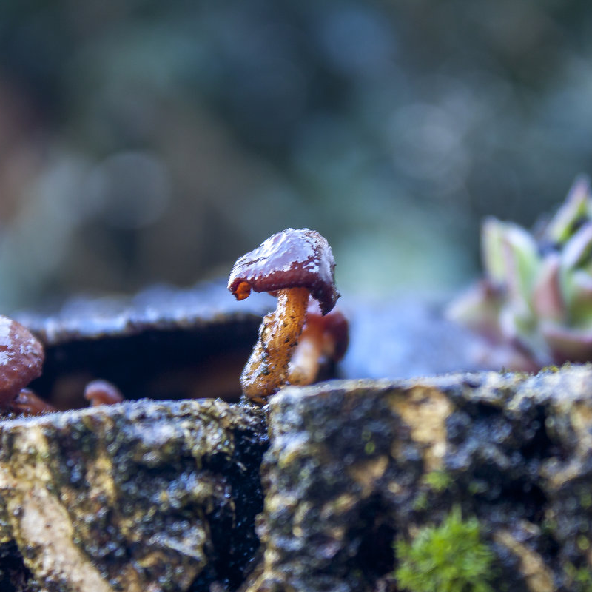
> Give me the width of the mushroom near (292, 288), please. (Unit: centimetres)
1.7 centimetres.
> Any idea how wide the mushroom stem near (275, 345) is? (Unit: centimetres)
0.6 centimetres.
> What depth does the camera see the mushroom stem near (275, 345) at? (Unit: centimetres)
15.2 centimetres.
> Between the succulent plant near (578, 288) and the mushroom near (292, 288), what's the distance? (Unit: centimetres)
10.3 centimetres.
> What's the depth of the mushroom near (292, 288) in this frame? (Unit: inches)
5.8 inches.
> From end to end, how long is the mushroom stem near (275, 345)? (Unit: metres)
0.022 metres.
